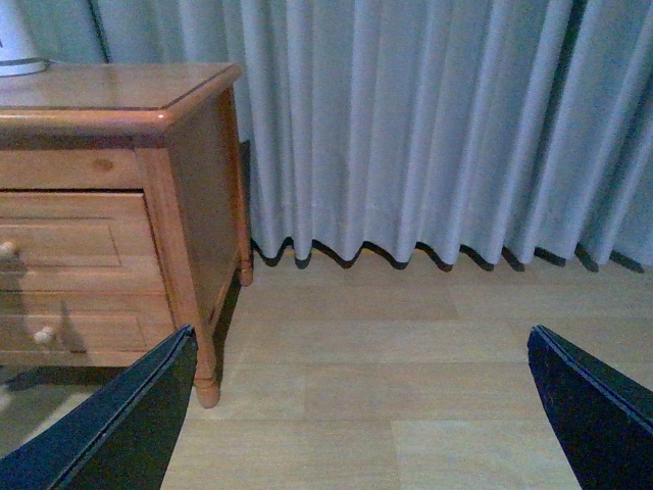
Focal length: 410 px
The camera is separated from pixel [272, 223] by 0.997 m.
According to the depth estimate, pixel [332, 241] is 1.029 m from the camera.
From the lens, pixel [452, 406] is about 0.721 m away.
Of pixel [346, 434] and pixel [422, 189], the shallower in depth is pixel [346, 434].
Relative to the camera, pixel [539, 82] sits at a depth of 0.800 m.
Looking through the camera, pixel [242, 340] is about 0.860 m away.
